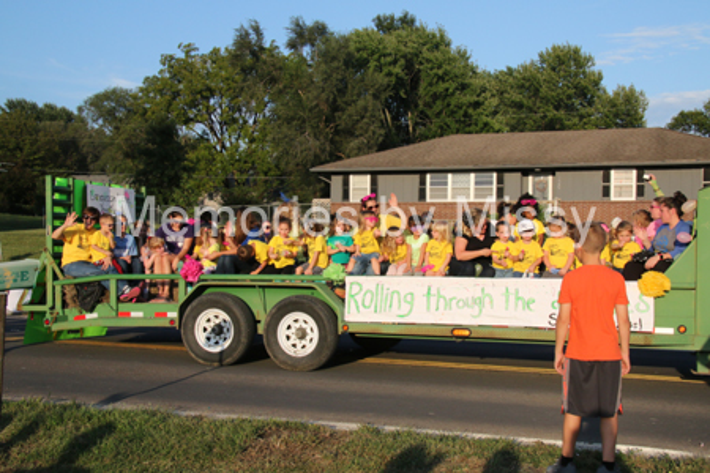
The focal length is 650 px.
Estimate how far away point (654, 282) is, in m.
6.715
